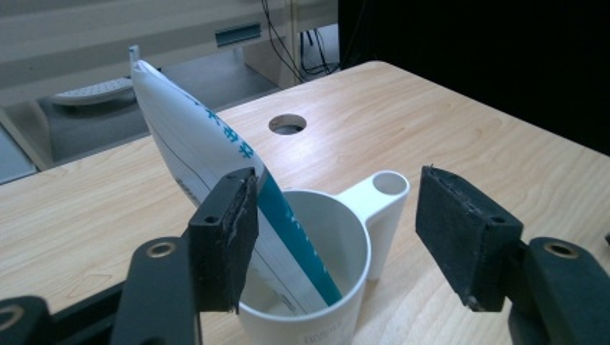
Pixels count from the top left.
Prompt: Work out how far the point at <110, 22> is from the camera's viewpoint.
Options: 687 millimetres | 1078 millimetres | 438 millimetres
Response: 1078 millimetres

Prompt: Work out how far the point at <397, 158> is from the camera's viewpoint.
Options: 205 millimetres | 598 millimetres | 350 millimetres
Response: 350 millimetres

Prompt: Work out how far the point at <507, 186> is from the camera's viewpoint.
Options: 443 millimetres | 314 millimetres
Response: 314 millimetres

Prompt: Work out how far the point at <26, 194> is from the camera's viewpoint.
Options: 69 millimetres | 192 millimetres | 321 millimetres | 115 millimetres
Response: 321 millimetres

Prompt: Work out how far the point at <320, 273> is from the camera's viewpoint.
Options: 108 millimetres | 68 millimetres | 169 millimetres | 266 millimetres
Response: 169 millimetres

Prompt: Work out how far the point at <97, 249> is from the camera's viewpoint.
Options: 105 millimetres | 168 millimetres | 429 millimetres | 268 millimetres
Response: 268 millimetres

